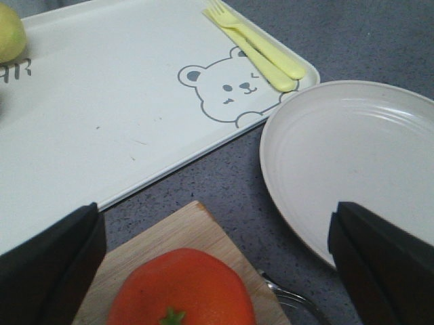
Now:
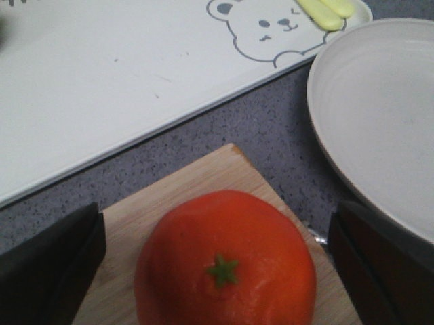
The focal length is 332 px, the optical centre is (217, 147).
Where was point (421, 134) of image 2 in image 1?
[364, 182]
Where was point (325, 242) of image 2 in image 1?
[277, 288]
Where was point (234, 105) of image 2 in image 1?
[201, 164]
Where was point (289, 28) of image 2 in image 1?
[250, 90]
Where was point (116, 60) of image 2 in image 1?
[98, 128]
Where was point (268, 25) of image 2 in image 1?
[231, 89]
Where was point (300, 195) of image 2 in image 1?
[258, 243]
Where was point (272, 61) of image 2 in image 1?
[235, 121]
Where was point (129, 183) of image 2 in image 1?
[108, 241]
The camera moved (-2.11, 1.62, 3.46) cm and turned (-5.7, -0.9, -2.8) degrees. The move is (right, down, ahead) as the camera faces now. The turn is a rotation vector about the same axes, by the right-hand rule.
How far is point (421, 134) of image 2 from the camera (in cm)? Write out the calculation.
Match in image 1: (364, 182)
Lens distortion: small
Corrected for the turn = (364, 182) rotated by (5.7, 0.9, 2.8) degrees = (368, 156)
Disparity in x = 368 - 421 = -53 px
Pixels from centre = 368 - 217 = 151 px
Depth = (focal length * move right - pixels from centre * move ahead) / disparity = (332 * (-2.11) - 151 * 3.46) / (-53) = (-700.52 - 522.46) / (-53) = -1222.98 / (-53) = 23.1 cm
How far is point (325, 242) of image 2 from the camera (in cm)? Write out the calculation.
Match in image 1: (277, 288)
Lens distortion: small
Corrected for the turn = (277, 288) rotated by (5.7, 0.9, 2.8) degrees = (274, 254)
Disparity in x = 274 - 325 = -51 px
Pixels from centre = 274 - 217 = 57 px
Depth = (focal length * move right - pixels from centre * move ahead) / disparity = (332 * (-2.11) - 57 * 3.46) / (-51) = (-700.52 - 197.22) / (-51) = -897.74 / (-51) = 17.6 cm
